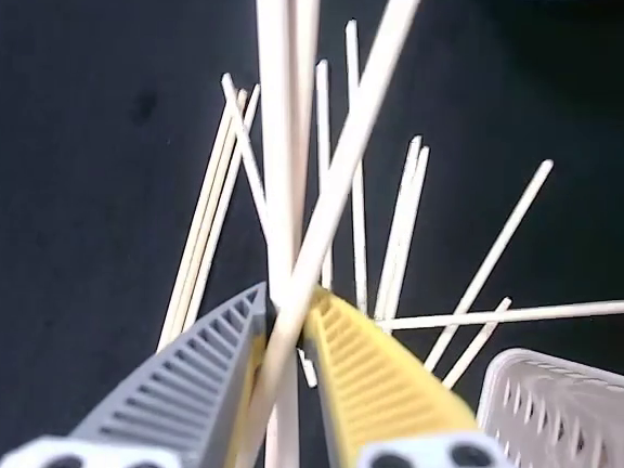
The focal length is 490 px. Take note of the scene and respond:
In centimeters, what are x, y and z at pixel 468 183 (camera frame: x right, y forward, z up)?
(9.3, 29.4, 3.0)

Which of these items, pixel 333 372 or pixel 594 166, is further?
pixel 594 166

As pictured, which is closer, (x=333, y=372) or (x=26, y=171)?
(x=333, y=372)

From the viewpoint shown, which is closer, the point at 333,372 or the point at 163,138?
the point at 333,372

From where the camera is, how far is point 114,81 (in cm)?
31.0

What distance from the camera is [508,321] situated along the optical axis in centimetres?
28.5

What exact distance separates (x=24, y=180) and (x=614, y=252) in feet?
1.175

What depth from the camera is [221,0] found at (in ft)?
1.021

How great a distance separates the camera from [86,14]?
31.5cm

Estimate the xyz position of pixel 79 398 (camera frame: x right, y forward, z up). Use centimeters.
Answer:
(-13.9, 29.4, -9.8)

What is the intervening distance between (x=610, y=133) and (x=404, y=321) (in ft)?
0.536

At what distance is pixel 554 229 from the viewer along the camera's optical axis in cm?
28.9

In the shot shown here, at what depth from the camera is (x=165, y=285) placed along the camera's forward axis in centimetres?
29.8

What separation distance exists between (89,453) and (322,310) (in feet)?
0.214

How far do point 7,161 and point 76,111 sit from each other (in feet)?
0.180

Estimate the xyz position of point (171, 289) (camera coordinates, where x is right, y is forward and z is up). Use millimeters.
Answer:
(-85, 297, -34)

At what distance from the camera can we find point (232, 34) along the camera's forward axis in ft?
1.014

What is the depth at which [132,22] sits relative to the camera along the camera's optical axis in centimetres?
31.3

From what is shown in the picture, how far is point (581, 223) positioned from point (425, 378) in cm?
23.7

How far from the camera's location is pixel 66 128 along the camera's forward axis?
1.016 feet

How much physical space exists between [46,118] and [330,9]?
19.4cm
